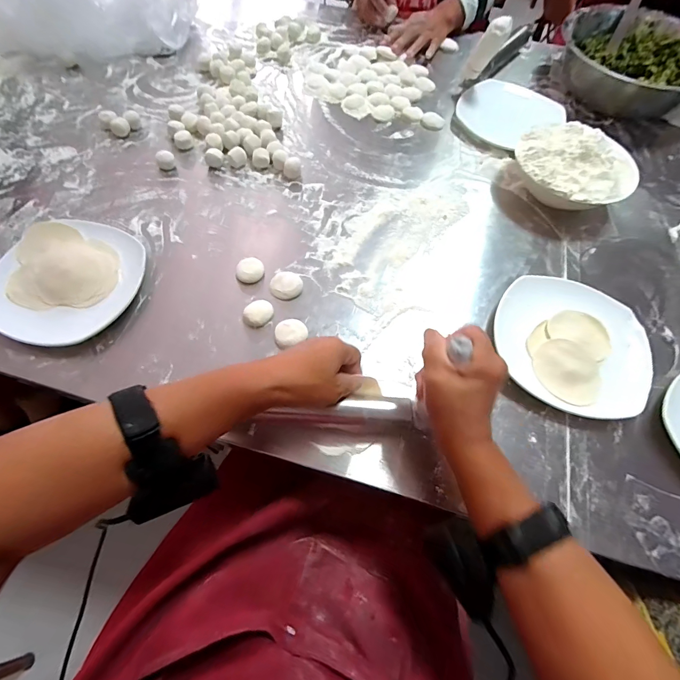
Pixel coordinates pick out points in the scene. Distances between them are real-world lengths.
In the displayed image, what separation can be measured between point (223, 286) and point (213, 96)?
38.0cm

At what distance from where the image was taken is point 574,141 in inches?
21.72

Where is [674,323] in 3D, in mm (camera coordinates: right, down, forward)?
(437, -21, 504)

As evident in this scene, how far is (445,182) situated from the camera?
1.947ft

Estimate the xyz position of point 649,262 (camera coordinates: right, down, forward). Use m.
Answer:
(0.442, -0.111, 0.551)

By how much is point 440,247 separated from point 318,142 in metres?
0.289

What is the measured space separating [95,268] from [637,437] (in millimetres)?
663

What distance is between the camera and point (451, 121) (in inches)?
26.21

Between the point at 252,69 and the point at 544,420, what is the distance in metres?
0.775

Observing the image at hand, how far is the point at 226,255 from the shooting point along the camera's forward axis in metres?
0.501

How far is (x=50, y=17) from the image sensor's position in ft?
2.097

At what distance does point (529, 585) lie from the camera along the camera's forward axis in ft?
0.884

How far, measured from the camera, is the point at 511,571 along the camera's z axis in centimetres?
27.8

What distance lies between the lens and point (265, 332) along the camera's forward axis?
0.452 m

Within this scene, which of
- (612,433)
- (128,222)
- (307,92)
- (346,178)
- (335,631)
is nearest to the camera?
(335,631)

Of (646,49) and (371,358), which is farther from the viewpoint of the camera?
(646,49)

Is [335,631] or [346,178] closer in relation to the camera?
[335,631]

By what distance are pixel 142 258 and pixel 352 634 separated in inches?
19.13

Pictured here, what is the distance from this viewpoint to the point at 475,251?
531mm

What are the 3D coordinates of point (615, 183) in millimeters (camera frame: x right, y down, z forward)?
(378, -216, 530)

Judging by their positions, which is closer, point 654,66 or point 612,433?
point 612,433

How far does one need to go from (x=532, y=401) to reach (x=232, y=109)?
638 millimetres

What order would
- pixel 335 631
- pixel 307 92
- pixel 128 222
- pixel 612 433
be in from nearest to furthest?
pixel 335 631 → pixel 612 433 → pixel 128 222 → pixel 307 92
